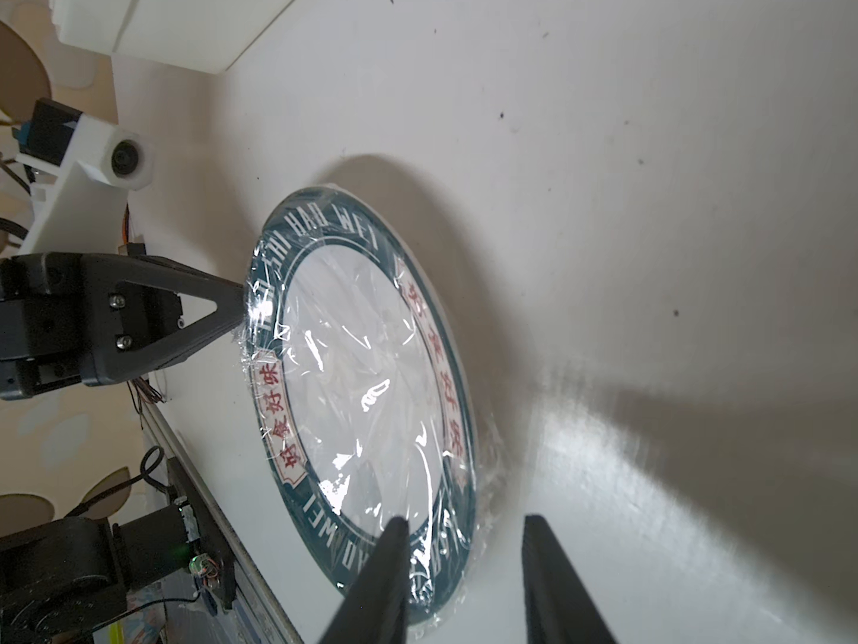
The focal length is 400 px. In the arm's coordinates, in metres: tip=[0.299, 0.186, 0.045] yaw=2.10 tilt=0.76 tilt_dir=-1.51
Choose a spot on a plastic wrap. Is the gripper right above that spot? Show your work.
Plastic wrap: pixel (351, 362)
Where the gripper would land: (540, 474)
Offset right in the image ≈ -0.094 m
Offset up in the image ≈ 0.017 m
Image right, in the arm's axes = (cos(yaw), sin(yaw)) = (cos(2.10), sin(2.10)) = (-0.505, 0.863)
Image up, in the arm's axes = (-sin(yaw), cos(yaw)) = (-0.863, -0.505)
Move = offset right × image right + offset up × image up = -0.094 × (-0.505, 0.863) + 0.017 × (-0.863, -0.505) = (0.033, -0.090) m
Target = tip + move = (0.299, 0.186) + (0.033, -0.090) = (0.332, 0.096) m
Length of the move = √(0.033² + (-0.090)²) = 0.096 m
Lined up (within 0.02 m)? 0.096 ≥ 0.02, so no
